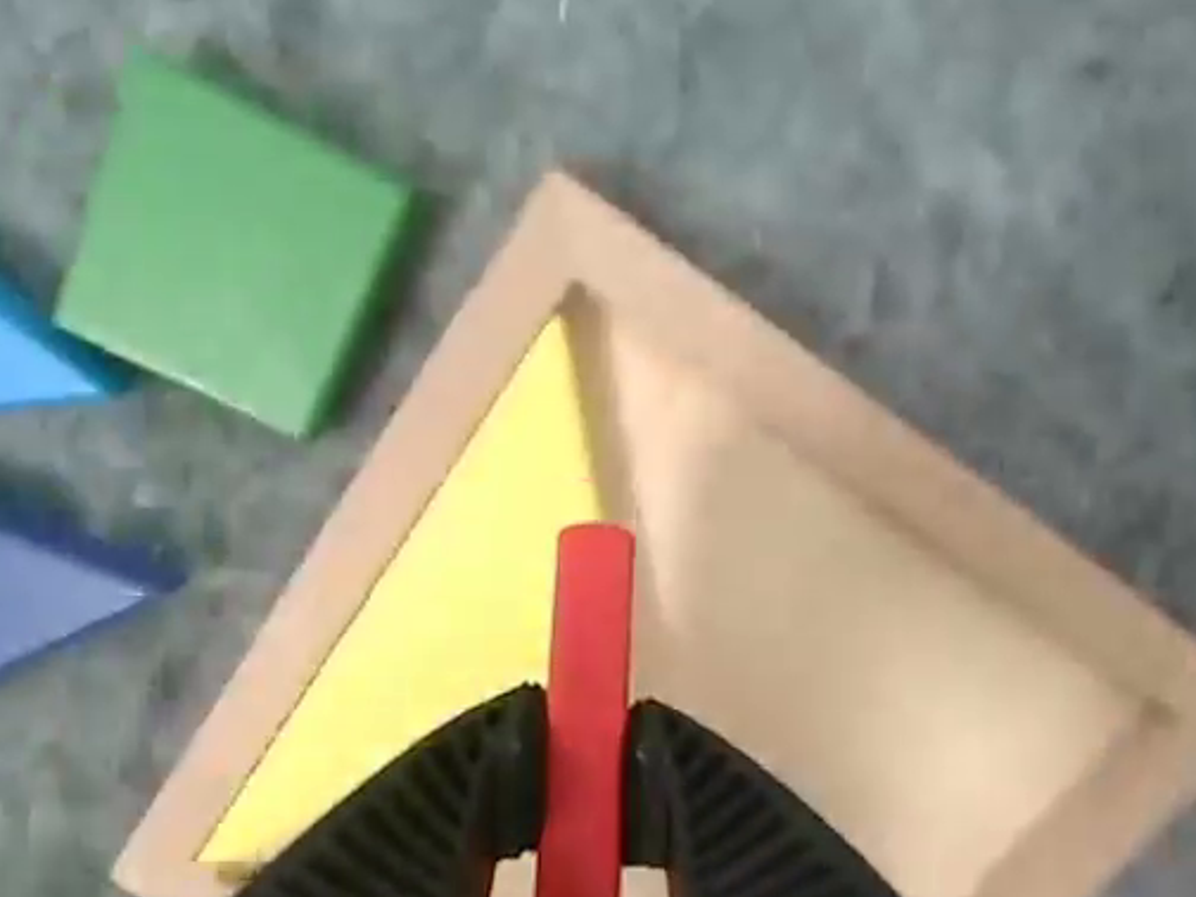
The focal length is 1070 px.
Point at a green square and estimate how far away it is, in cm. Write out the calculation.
Location: (238, 250)
Edge pixels: (164, 376), (281, 122)
Span in the image = sqrt((281 - 164)**2 + (376 - 122)**2) = 280 px
Physical span ~ 3.6 cm
Depth = focal length * physical span / span in the image = 1070 * 3.6 / 280 = 13.8 cm
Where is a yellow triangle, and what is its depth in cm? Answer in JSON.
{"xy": [449, 630], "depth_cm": 15.8}
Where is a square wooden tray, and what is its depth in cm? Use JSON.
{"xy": [964, 694], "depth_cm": 16.0}
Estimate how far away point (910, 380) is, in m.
0.148
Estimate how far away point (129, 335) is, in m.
0.140
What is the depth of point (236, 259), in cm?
13.7
